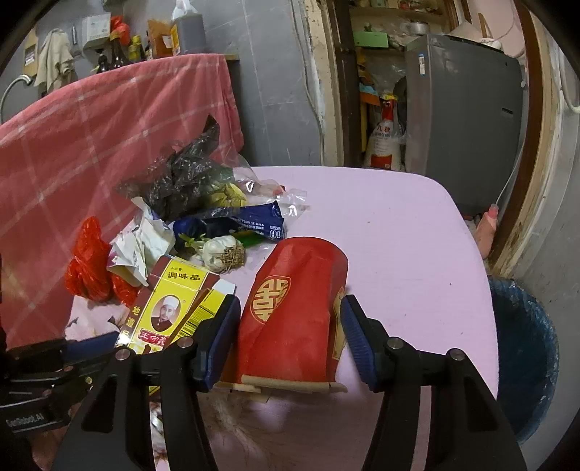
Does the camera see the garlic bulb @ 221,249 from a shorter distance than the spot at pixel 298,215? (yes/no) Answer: Yes
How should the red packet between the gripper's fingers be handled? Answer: Grip it gently by its sides so that it doesn't get crushed or torn.
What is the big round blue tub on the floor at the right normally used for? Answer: It is normally used for holding water or carrying things such as laundry.
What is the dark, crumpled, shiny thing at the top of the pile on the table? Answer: It is a crumpled black plastic bag.
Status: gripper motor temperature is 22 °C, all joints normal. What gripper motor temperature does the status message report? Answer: The reported gripper motor temperature is 22 °C.
